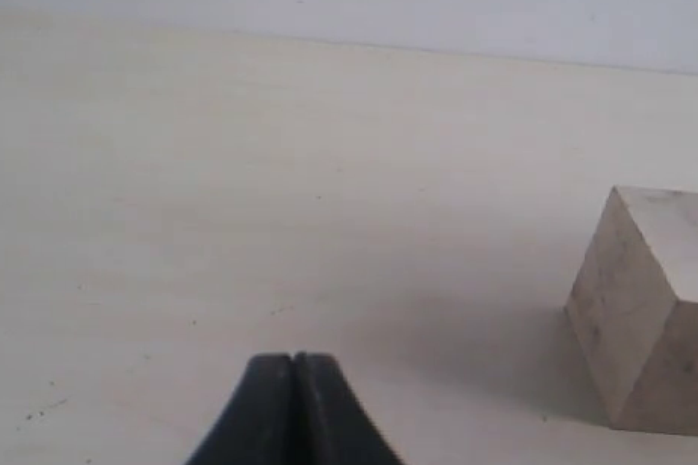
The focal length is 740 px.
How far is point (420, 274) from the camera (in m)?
0.404
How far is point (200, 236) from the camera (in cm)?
42.3
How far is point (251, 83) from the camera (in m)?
0.588
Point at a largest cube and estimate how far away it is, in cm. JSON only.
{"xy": [685, 308], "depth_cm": 28.4}
